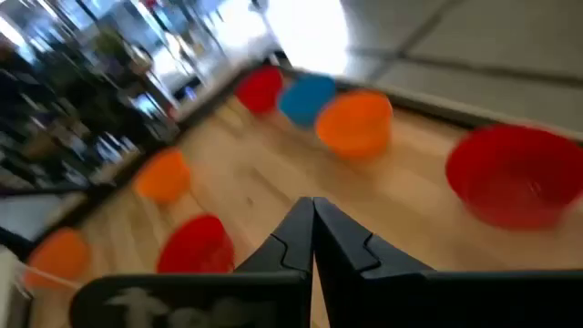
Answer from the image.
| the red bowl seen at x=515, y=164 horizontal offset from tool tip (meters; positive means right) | +0.246 |
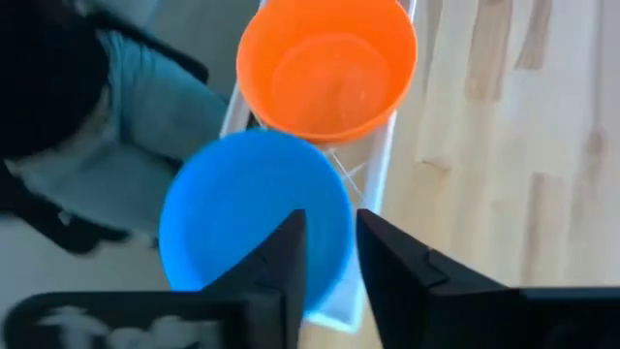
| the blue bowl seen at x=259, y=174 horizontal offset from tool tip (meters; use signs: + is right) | -0.045 |
